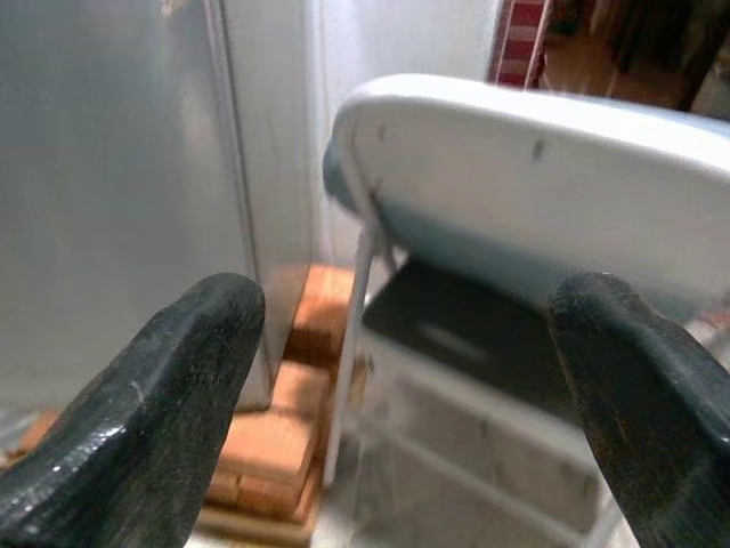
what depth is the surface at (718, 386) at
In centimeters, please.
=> 6.2 cm
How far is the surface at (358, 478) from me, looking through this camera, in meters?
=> 0.876 m
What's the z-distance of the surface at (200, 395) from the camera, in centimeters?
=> 7.2 cm
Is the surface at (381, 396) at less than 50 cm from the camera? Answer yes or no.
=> No
